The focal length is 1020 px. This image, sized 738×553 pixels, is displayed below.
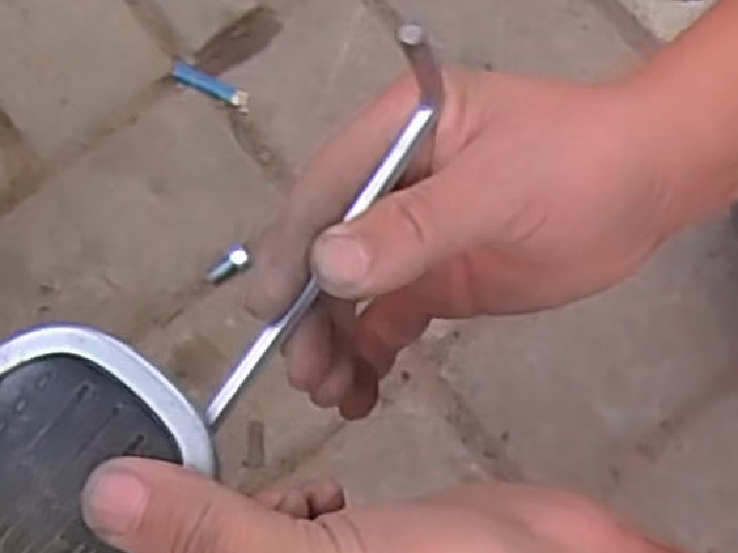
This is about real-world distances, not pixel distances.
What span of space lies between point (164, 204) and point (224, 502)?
32.3 cm

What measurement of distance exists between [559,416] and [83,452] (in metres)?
0.322

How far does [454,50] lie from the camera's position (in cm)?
55.7

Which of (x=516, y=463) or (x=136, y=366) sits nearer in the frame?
(x=136, y=366)

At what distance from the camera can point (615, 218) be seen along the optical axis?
0.289 meters

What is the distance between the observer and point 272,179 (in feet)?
1.762

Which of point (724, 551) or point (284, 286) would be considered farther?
point (724, 551)

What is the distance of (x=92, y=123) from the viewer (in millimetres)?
536

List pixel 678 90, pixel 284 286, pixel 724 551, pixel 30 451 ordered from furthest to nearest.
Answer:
pixel 724 551 → pixel 678 90 → pixel 284 286 → pixel 30 451

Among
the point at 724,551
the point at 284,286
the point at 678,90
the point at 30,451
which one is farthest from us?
the point at 724,551

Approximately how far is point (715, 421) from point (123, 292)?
305 mm

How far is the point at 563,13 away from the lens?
56.2 centimetres

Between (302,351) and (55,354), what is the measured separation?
0.214 ft

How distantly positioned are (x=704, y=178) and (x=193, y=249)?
292 millimetres

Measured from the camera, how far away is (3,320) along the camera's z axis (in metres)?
0.505

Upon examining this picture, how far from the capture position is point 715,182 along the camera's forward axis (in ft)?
1.005

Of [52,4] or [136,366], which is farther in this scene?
[52,4]

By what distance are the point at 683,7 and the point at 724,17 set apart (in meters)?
0.269

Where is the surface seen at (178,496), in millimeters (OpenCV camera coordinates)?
(-43, 50, 229)

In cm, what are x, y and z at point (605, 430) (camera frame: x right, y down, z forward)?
(11.8, 7.7, 51.8)

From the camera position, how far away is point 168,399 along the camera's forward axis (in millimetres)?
252

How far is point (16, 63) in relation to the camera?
0.541 metres

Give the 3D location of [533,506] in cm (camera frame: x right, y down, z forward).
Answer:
(3.7, 5.2, 23.2)
